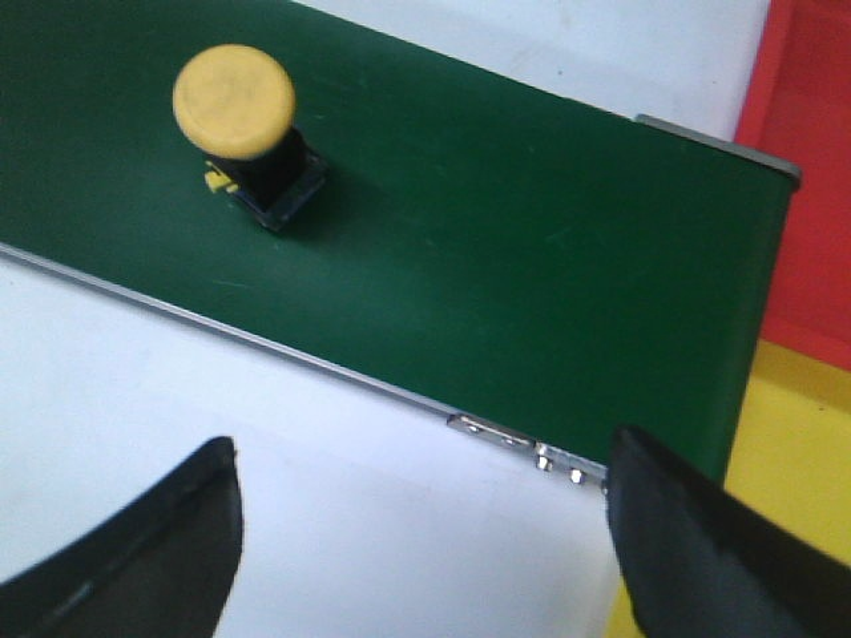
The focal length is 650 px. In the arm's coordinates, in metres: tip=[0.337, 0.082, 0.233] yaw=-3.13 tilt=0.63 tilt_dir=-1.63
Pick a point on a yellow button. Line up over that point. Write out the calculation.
Yellow button: at (246, 129)
Where the gripper would land: (415, 482)
Offset right in the picture: about -0.053 m
Offset up in the picture: about 0.105 m
Picture right, in the arm's axes = (cos(yaw), sin(yaw)) = (cos(-3.13), sin(-3.13)) = (-1.000, -0.012)
Picture up, in the arm's axes = (-sin(yaw), cos(yaw)) = (0.012, -1.000)
Move = offset right * picture right + offset up * picture up = -0.053 * (-1.000, -0.012) + 0.105 * (0.012, -1.000) = (0.054, -0.104) m
Goal = tip + move = (0.337, 0.082) + (0.054, -0.104) = (0.391, -0.022) m
Distance to move = sqrt(0.054^2 + (-0.104)^2) = 0.117 m
Lined up before the move (within 0.02 m)? 0.117 >= 0.02, so no
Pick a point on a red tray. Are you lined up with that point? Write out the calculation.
Red tray: at (811, 186)
Where the gripper would land: (415, 482)
Offset right in the picture: about 0.220 m
Offset up in the picture: about 0.153 m
Picture right, in the arm's axes = (cos(yaw), sin(yaw)) = (cos(-3.13), sin(-3.13)) = (-1.000, -0.012)
Picture up, in the arm's axes = (-sin(yaw), cos(yaw)) = (0.012, -1.000)
Move = offset right * picture right + offset up * picture up = 0.220 * (-1.000, -0.012) + 0.153 * (0.012, -1.000) = (-0.218, -0.156) m
Goal = tip + move = (0.337, 0.082) + (-0.218, -0.156) = (0.119, -0.074) m
Distance to move = sqrt((-0.218)^2 + (-0.156)^2) = 0.268 m
Lined up (within 0.02 m)? 0.268 >= 0.02, so no
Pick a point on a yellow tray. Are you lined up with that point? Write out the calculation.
Yellow tray: at (798, 480)
Where the gripper would land: (415, 482)
Offset right in the picture: about 0.189 m
Offset up in the picture: about -0.002 m
Picture right, in the arm's axes = (cos(yaw), sin(yaw)) = (cos(-3.13), sin(-3.13)) = (-1.000, -0.012)
Picture up, in the arm's axes = (-sin(yaw), cos(yaw)) = (0.012, -1.000)
Move = offset right * picture right + offset up * picture up = 0.189 * (-1.000, -0.012) + (-0.002) * (0.012, -1.000) = (-0.189, 0.000) m
Goal = tip + move = (0.337, 0.082) + (-0.189, 0.000) = (0.148, 0.082) m
Distance to move = sqrt((-0.189)^2 + 0.000^2) = 0.189 m
Lined up (within 0.02 m)? 0.189 >= 0.02, so no
